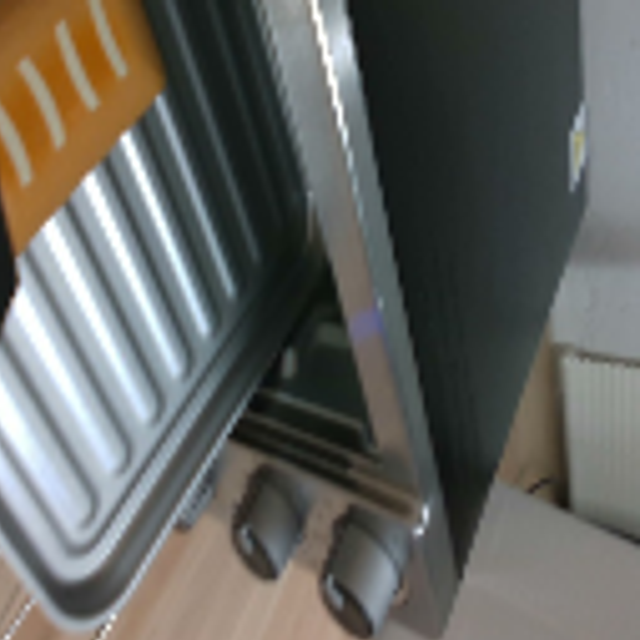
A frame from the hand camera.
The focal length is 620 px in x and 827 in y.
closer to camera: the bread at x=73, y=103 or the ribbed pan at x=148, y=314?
Going with the bread.

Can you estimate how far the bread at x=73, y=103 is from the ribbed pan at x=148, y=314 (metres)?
Estimated: 0.082 metres.

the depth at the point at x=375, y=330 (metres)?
0.230 metres or so.

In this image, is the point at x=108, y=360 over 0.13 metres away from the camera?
Yes.

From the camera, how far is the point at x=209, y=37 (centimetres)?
Roughly 28.9 centimetres from the viewpoint.

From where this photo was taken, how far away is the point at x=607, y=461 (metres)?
About 1.095 metres from the camera.

